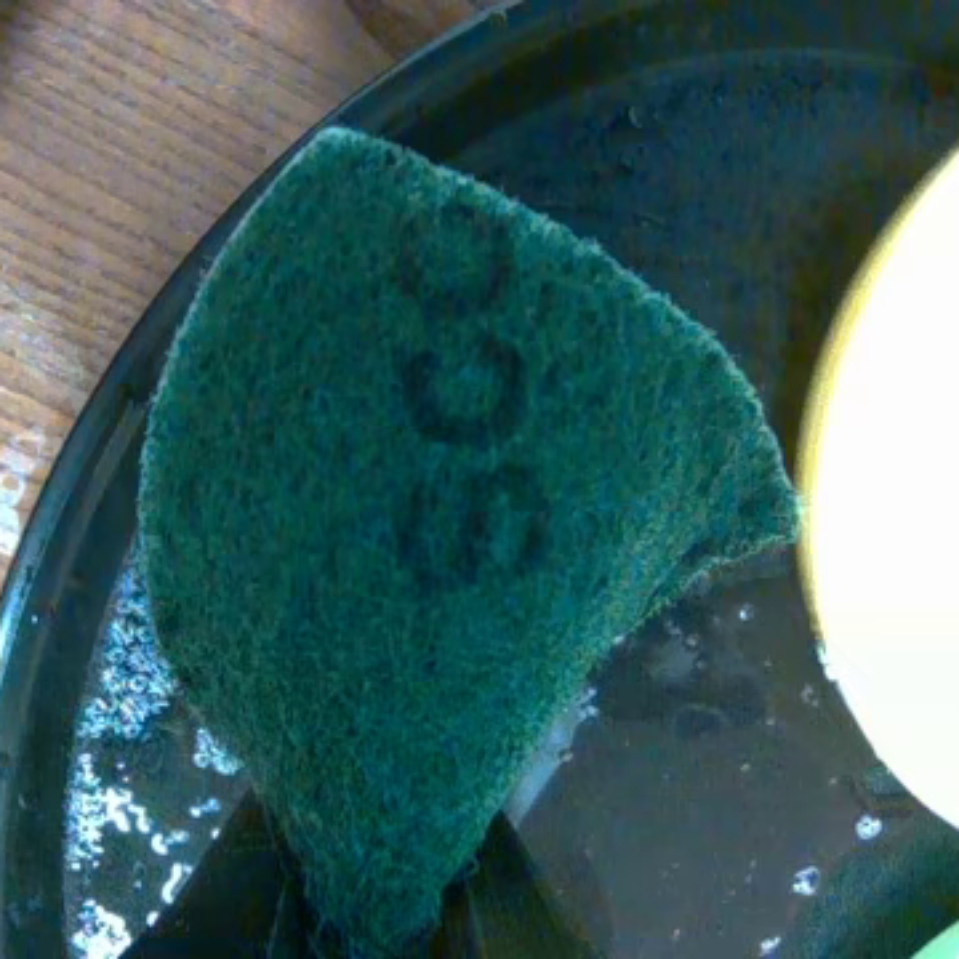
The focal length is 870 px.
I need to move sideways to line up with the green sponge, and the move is 0.009 m right.
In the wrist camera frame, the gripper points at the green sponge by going up.
